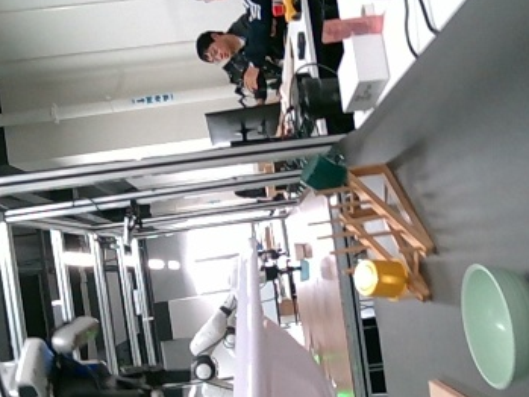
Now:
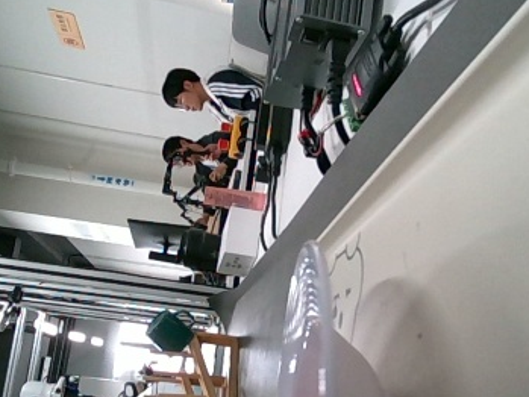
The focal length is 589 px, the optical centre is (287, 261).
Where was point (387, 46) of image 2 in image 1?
out of view
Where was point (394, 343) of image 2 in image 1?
out of view
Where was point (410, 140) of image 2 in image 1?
out of view
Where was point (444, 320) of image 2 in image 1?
out of view
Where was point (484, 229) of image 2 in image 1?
out of view
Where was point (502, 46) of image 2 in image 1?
out of view
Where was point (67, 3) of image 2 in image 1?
out of view
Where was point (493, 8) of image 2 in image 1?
out of view
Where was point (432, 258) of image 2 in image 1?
out of view
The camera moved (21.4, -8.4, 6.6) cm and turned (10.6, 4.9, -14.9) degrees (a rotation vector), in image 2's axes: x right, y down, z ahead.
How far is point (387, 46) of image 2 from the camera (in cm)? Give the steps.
In image 1: out of view, so can't triangulate
Depth by eye ≈ 34.9 cm
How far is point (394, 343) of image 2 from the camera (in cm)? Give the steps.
In image 1: out of view, so can't triangulate
Depth by eye ≈ 25.1 cm
